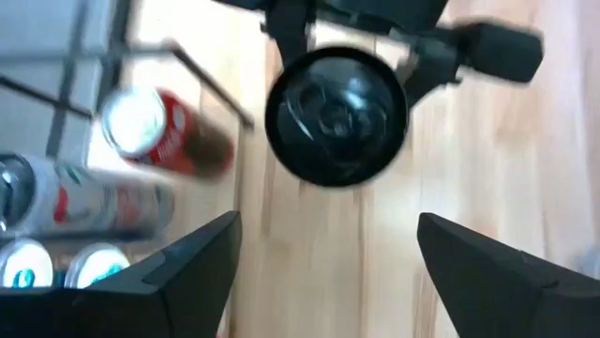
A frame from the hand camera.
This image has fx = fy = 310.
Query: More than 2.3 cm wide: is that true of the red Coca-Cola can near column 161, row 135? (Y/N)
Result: Y
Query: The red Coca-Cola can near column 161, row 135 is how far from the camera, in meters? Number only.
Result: 0.223
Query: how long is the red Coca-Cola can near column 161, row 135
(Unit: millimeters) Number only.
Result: 127
